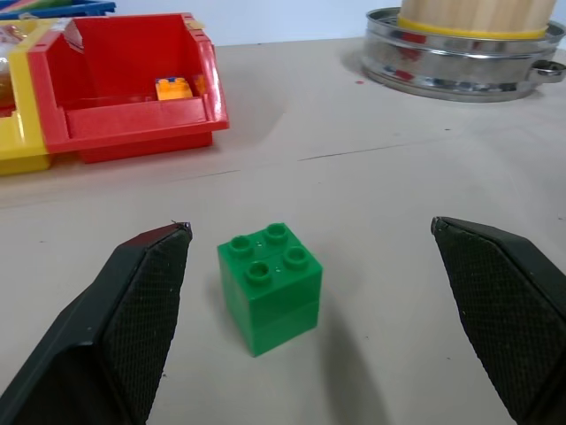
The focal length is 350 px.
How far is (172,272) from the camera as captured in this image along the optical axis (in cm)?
8.3

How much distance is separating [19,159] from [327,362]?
244 mm

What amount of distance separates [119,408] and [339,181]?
0.662 feet

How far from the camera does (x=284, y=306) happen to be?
0.428ft

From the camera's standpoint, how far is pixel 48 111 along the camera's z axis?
0.224m

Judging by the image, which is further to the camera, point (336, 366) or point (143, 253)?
point (336, 366)

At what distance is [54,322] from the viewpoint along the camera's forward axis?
0.061 meters

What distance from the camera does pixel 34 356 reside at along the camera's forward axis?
55mm

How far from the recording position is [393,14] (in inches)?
17.28

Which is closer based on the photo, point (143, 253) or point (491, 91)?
point (143, 253)

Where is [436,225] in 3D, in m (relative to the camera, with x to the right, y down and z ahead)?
(0.045, 0.003, 0.101)

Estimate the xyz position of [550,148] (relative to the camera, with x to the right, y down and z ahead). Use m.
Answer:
(0.225, -0.055, 0.290)

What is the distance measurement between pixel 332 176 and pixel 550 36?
30.9 centimetres

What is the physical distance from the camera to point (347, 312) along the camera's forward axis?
6.20 inches

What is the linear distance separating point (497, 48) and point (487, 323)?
0.363 m

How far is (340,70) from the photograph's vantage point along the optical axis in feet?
1.498

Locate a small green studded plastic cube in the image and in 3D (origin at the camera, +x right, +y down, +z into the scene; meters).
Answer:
(268,286), at (-0.005, 0.026, 0.124)

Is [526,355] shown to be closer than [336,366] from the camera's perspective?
Yes
